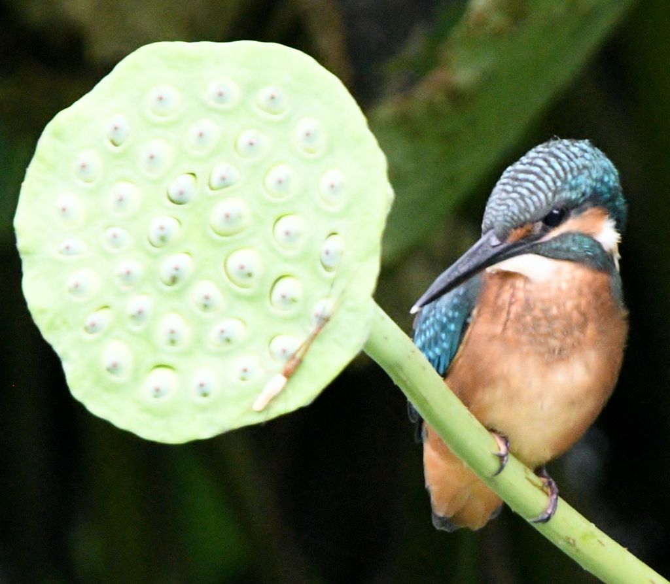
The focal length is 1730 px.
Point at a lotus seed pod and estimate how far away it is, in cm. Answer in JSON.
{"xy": [205, 237], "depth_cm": 48.4}
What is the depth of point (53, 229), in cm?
49.6
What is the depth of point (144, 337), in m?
0.491
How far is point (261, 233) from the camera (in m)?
0.481
